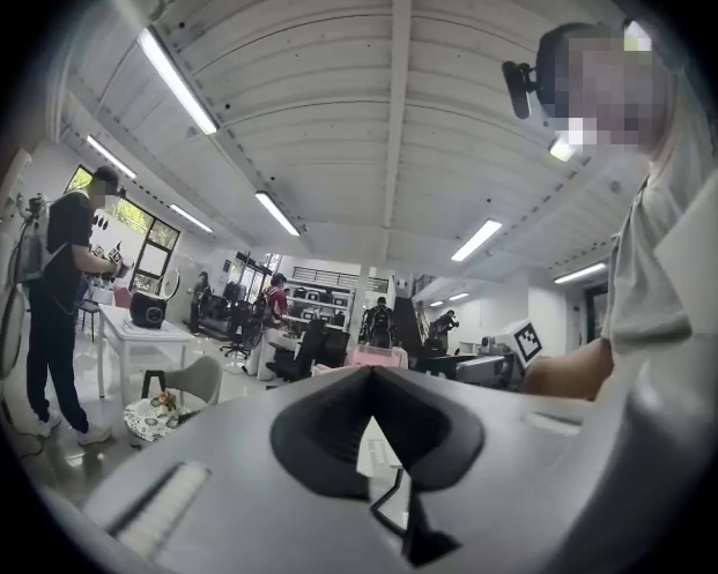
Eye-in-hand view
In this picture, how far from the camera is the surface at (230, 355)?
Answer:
292.2 centimeters from the camera.
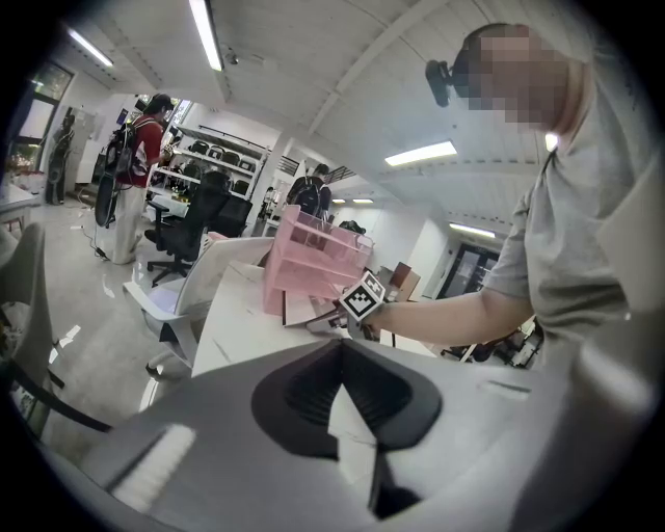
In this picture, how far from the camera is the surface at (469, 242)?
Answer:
442.3 centimeters from the camera.
